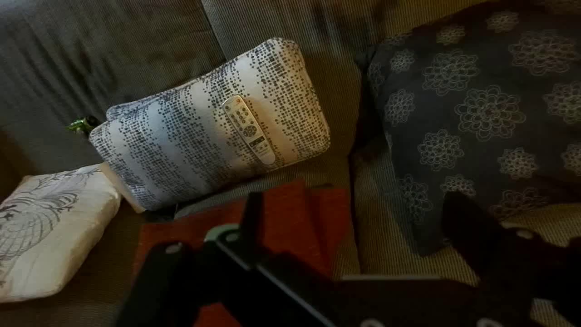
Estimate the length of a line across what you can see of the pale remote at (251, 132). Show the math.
Actual size: about 16.7 cm
Edges: (228, 98), (272, 163)
Apparent size = sqrt((272 - 228)^2 + (163 - 98)^2) = 78 px
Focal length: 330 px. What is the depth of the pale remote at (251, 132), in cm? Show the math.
Distance = focal length * actual size / apparent size = 330 * 16.7 / 78 = 70.7 cm
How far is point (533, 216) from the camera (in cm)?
60.1
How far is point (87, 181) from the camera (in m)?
0.944
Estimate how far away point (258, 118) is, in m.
0.703
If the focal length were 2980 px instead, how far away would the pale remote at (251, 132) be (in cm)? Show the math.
Distance = focal length * actual size / apparent size = 2980 * 16.7 / 78 = 638.0 cm
